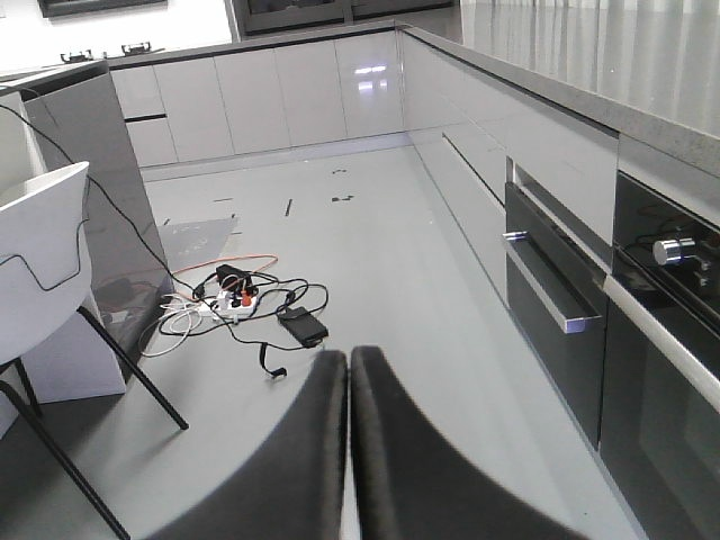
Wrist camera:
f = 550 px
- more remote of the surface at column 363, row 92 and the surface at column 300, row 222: the surface at column 363, row 92
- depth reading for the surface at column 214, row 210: 10.2 feet
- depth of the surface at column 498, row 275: 5.9 feet
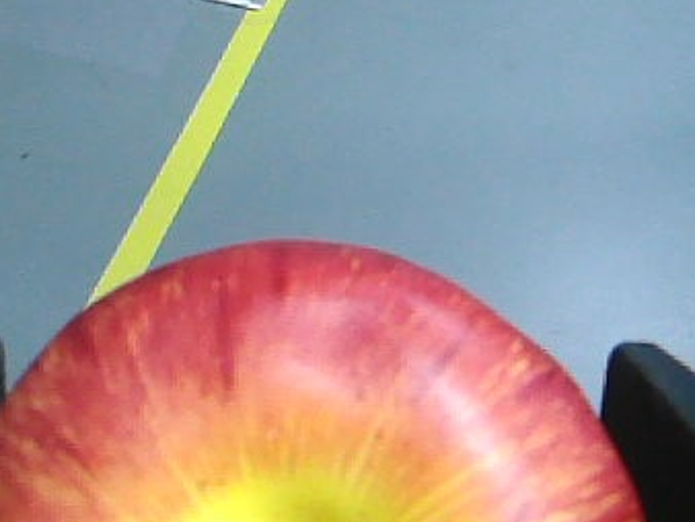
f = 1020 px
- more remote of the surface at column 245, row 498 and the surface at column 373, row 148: the surface at column 373, row 148
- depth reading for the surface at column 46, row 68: 5.2 feet
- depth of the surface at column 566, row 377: 0.4 feet
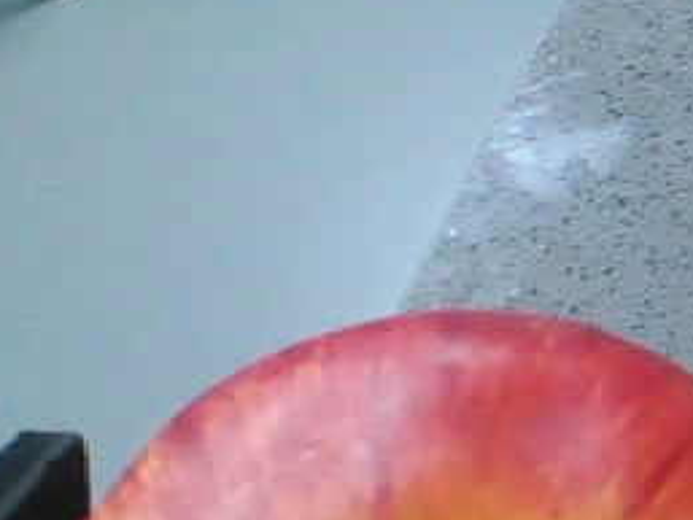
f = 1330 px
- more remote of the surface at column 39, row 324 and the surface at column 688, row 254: the surface at column 39, row 324
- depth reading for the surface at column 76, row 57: 5.8 feet
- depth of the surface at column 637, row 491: 0.3 feet
